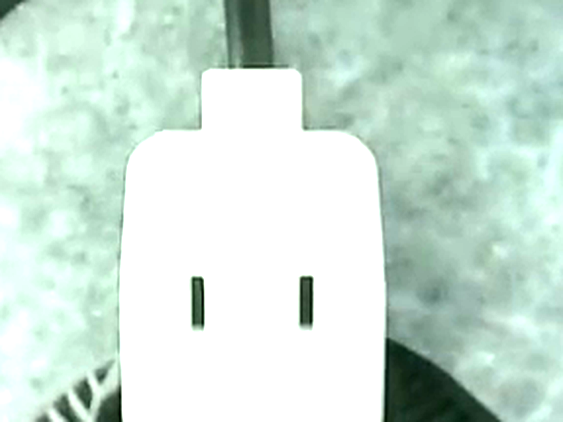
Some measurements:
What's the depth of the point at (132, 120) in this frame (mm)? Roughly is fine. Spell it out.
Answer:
One hundred nineteen millimetres.
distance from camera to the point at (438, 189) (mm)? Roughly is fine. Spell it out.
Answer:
One hundred twenty-nine millimetres.
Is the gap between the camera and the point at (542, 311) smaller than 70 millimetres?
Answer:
No.
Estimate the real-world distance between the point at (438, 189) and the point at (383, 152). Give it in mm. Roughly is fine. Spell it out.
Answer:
Ten millimetres.
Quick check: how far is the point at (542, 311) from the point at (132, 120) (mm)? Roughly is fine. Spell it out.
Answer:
Sixty-seven millimetres.
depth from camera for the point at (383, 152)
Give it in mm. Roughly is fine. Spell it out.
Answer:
One hundred twenty-seven millimetres.
